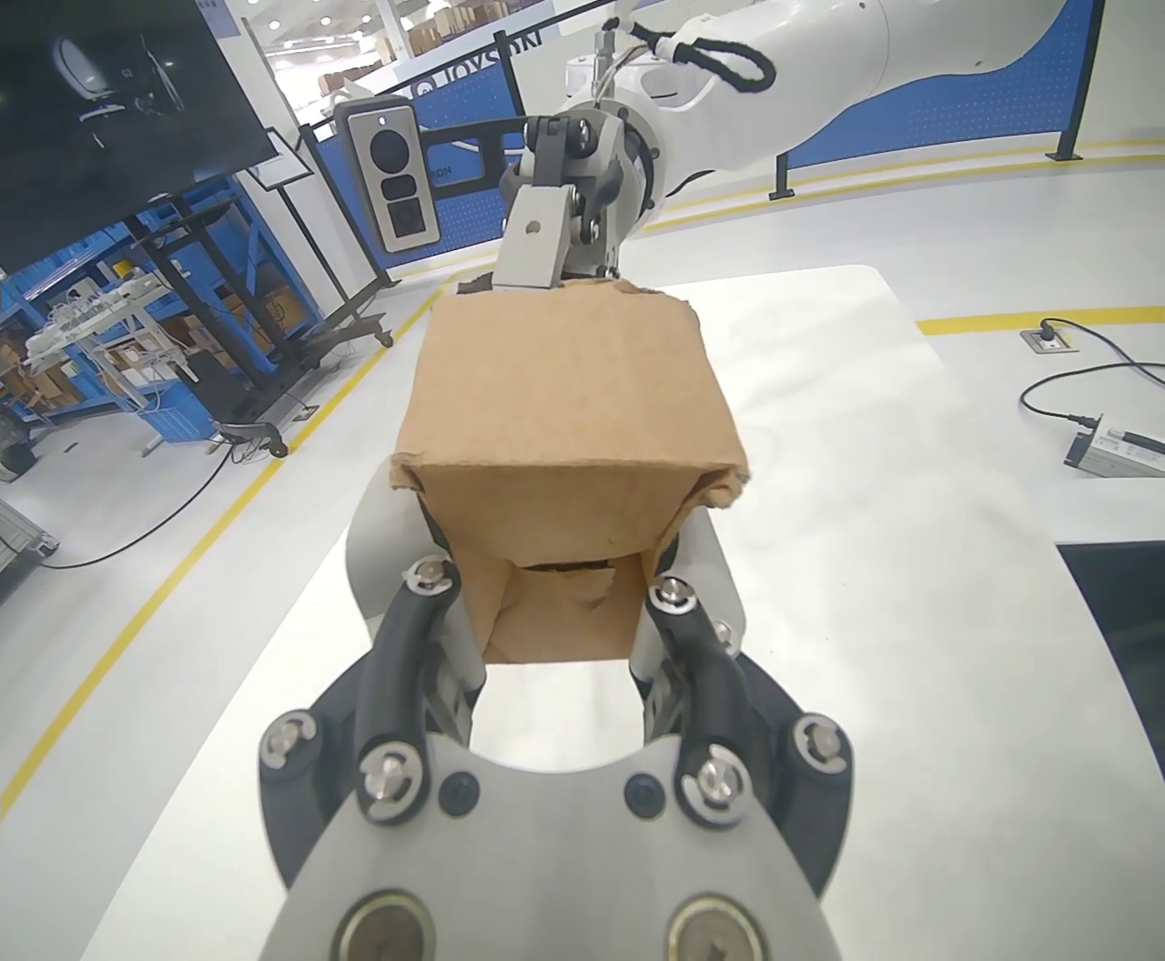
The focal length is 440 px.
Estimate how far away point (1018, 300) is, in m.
1.308
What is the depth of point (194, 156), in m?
1.740
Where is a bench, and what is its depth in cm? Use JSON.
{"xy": [865, 547], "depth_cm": 30.7}
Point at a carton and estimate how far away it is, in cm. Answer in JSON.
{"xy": [566, 401], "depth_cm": 8.4}
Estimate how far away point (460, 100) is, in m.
2.521
